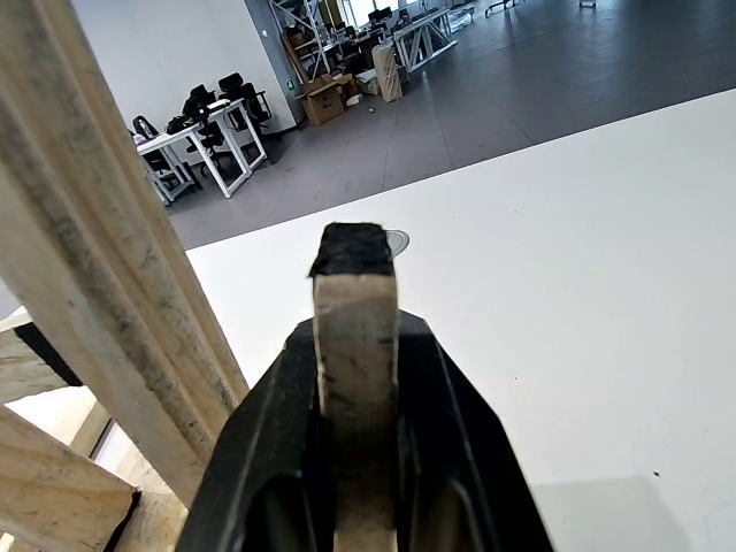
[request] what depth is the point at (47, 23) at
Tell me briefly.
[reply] 6.2 cm from the camera.
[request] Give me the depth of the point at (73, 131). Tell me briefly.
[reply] Estimated at 6.9 cm.
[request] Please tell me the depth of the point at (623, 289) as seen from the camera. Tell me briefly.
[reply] Around 21.7 cm.
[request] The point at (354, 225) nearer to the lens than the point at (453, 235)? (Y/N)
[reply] Y
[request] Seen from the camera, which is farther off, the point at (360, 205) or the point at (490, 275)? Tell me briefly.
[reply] The point at (360, 205) sits farther back.
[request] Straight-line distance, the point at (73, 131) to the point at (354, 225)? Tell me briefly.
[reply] That's roughly 5.9 cm.
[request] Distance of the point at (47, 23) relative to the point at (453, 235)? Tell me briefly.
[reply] Looks like 30.0 cm.
